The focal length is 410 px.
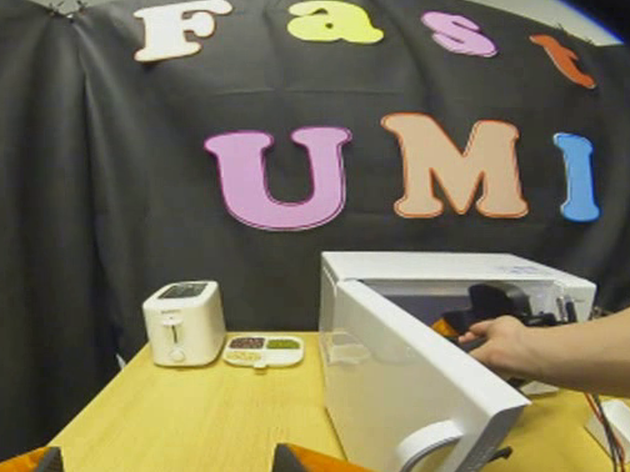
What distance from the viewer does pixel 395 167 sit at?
897 millimetres

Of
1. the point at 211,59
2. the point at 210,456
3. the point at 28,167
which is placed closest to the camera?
the point at 210,456

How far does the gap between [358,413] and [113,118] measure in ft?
2.807

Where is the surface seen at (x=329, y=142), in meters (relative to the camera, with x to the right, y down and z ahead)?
(0.043, -0.232, 0.875)

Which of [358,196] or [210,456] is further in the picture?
[358,196]

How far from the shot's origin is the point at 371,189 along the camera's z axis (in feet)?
2.938

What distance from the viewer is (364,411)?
386mm

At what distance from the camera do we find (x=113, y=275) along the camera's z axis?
845mm

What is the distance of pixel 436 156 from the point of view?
0.899 metres

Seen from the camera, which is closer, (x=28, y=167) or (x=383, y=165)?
(x=28, y=167)

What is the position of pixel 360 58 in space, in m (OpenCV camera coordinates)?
(0.147, -0.476, 0.872)

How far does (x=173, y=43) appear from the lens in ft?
2.705

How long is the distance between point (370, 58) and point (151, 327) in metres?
0.841

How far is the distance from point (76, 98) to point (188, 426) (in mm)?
848

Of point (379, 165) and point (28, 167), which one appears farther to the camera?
point (379, 165)

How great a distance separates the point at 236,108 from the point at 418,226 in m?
0.499

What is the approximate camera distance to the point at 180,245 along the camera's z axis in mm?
874

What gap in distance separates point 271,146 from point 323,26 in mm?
382

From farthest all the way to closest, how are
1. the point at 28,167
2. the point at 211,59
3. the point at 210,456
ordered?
the point at 211,59
the point at 28,167
the point at 210,456

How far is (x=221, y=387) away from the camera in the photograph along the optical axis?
62.4 cm

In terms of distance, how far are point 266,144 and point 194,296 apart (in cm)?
41.3

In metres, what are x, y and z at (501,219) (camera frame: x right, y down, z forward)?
(0.482, -0.068, 0.938)

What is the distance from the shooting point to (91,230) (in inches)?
31.90
